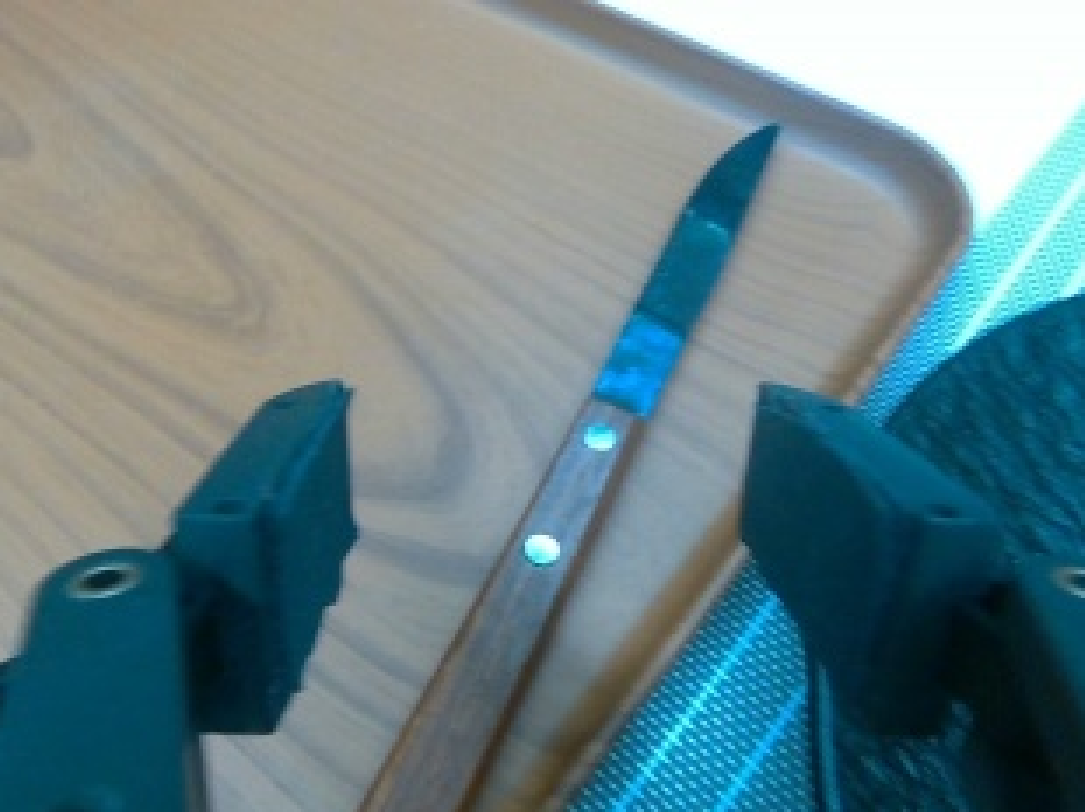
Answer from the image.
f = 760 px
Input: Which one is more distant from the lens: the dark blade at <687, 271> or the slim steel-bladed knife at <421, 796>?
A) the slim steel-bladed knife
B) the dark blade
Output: B
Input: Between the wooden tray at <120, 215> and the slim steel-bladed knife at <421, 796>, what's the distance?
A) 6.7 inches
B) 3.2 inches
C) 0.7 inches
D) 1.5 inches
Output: A
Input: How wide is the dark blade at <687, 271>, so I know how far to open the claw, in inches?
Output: 0.6 inches.
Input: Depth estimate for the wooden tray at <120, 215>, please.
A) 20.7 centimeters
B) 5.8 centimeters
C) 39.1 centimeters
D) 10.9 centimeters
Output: A
